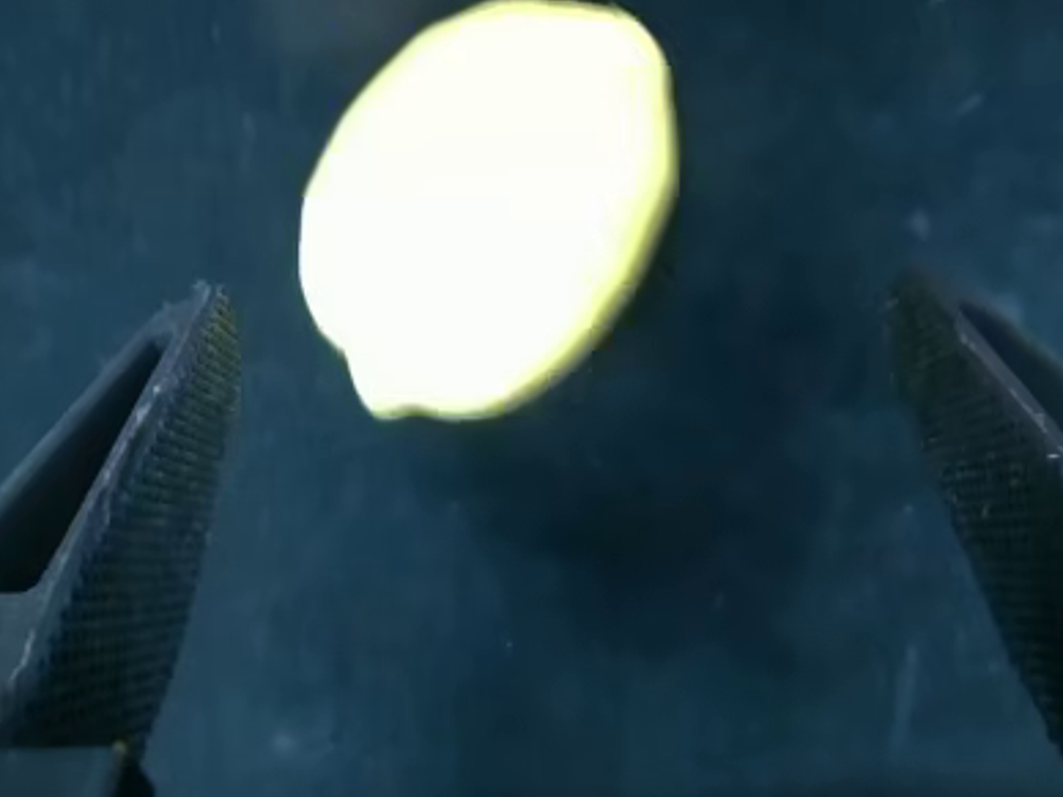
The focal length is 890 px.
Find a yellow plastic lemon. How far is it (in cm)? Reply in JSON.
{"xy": [489, 198], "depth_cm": 15.2}
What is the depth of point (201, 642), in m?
0.25
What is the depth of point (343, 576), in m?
0.24
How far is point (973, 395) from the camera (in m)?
0.10
